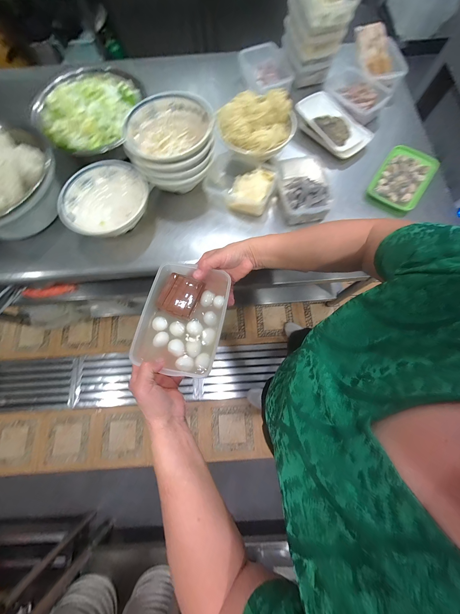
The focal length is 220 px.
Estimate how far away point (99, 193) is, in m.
0.547
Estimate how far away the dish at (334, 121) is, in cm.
68.1
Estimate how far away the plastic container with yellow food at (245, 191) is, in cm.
62.5
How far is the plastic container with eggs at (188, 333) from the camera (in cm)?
37.8
